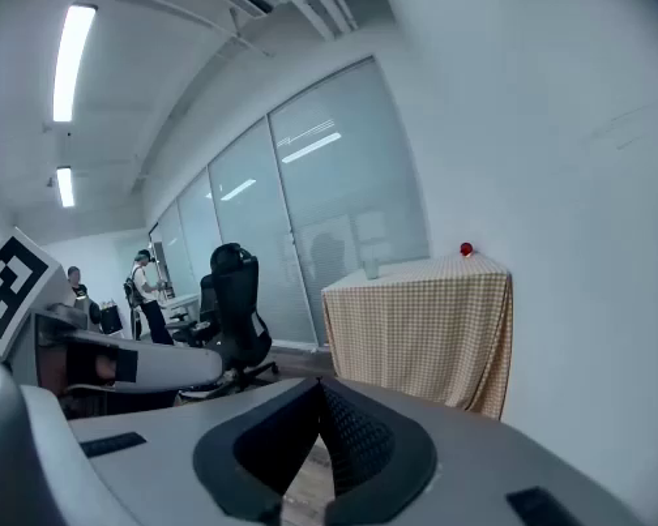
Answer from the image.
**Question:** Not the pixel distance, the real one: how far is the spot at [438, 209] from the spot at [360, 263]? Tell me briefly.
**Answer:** approx 0.66 metres

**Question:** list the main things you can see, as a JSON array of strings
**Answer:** ["gripper", "table with checkered cloth", "small red object", "clear or pale cup", "black office chair", "frosted glass partition", "people", "ceiling lights", "black and white marker"]

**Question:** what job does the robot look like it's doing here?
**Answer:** unclear, maybe tabletop pick and place

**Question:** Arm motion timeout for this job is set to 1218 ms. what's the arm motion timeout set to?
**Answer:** The arm motion timeout is 1218 ms.

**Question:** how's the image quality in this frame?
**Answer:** It's a wide fisheye view with a cool tint, and it's a bit soft, especially in the background.

